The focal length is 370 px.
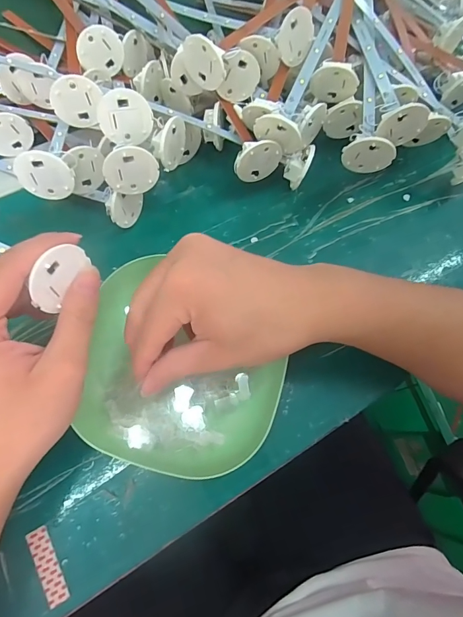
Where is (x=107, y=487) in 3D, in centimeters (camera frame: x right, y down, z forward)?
(-8.2, 11.8, 24.7)

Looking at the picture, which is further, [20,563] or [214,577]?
[214,577]

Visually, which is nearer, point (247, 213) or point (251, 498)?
point (247, 213)

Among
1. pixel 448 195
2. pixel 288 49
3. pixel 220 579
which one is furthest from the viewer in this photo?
pixel 220 579

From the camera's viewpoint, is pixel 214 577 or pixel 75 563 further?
pixel 214 577

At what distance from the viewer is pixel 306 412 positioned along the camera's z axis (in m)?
0.275

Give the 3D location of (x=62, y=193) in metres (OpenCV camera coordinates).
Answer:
(-0.125, -0.085, 0.274)

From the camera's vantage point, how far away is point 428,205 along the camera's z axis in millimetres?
345

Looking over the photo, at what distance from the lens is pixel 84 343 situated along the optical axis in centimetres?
20.1

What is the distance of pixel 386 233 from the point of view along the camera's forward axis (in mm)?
332

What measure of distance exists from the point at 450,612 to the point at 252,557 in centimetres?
23.7

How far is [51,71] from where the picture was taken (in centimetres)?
30.5

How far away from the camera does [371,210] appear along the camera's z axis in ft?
1.107

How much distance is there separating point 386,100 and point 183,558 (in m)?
0.525

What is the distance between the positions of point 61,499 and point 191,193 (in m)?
0.257

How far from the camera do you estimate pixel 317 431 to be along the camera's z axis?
0.884 ft

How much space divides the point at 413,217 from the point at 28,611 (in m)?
0.406

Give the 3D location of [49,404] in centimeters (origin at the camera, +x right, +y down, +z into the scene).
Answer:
(-9.0, 4.8, 18.5)

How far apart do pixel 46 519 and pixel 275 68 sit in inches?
15.14

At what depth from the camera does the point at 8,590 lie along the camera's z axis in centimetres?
22.4

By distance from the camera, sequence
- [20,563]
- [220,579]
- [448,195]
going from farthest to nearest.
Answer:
1. [220,579]
2. [448,195]
3. [20,563]

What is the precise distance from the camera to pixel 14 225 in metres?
0.303

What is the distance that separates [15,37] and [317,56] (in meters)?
0.334
